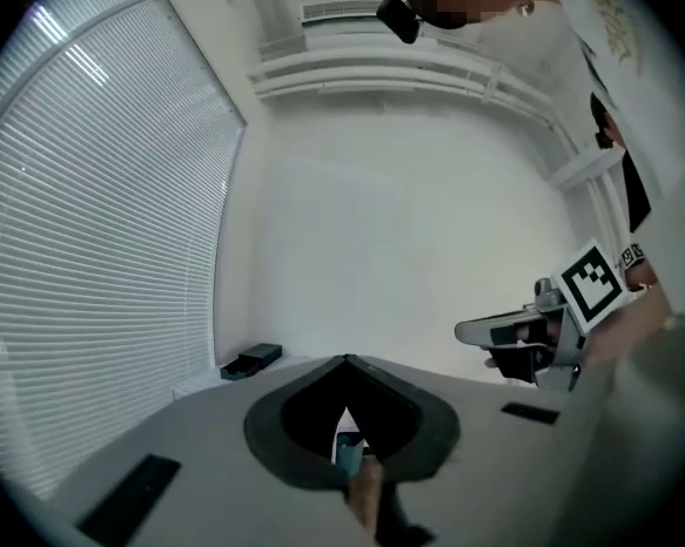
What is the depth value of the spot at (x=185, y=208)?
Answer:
61.3 cm
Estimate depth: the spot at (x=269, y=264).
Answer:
107.4 cm
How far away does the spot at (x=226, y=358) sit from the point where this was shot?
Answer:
80.6 cm
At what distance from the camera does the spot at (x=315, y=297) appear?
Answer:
101.3 cm
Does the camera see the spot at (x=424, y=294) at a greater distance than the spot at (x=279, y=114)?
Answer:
no
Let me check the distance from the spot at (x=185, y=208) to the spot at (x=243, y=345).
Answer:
83.5 cm
